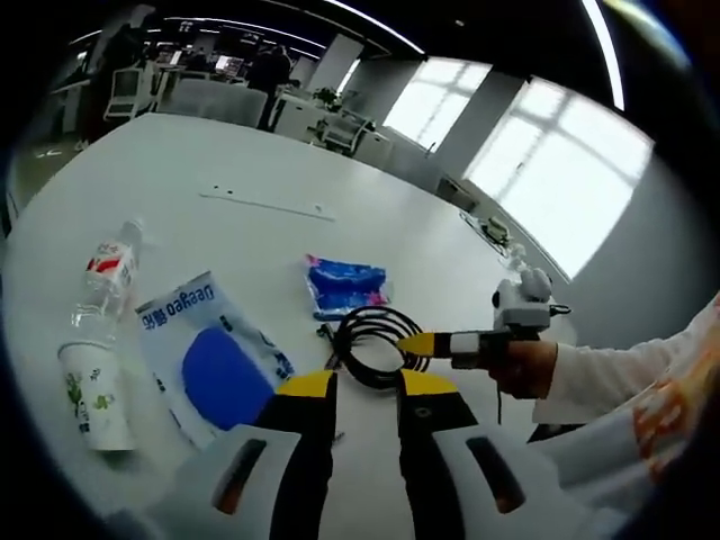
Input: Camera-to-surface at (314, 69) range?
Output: About 381.2 centimeters
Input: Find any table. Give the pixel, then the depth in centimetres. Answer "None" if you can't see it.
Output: (224, 169), 43.4 centimeters
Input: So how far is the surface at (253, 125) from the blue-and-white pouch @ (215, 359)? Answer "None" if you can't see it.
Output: About 102.0 centimeters
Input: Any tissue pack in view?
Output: Yes
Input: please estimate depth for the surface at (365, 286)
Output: About 35.5 centimeters
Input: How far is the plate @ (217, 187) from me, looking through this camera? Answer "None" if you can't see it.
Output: None
